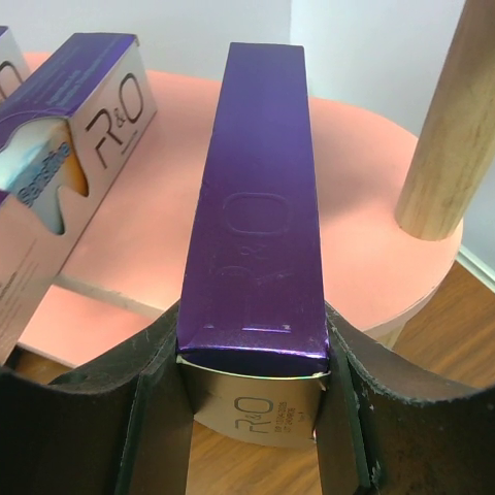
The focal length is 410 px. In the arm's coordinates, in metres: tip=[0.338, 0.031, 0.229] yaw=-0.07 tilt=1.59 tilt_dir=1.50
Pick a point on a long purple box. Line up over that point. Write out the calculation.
Long purple box: pixel (252, 319)
Spot straight below the gripper: (253, 302)
Gap right in the picture ≈ 0.002 m
Gap up in the picture ≈ -0.028 m
Picture right, in the arm's axes = (cos(yaw), sin(yaw)) = (cos(-0.07), sin(-0.07)) = (0.998, -0.070)
Picture up, in the arm's axes = (-sin(yaw), cos(yaw)) = (0.070, 0.998)
Move = gap right × picture right + gap up × picture up = 0.002 × (0.998, -0.070) + (-0.028) × (0.070, 0.998) = (0.000, -0.028) m
Goal = tip + move = (0.338, 0.031) + (0.000, -0.028) = (0.338, 0.003) m
Length of the move = √(0.000² + (-0.028)²) = 0.028 m
Lined up to begin with (within 0.02 m)? 0.028 ≥ 0.02, so no
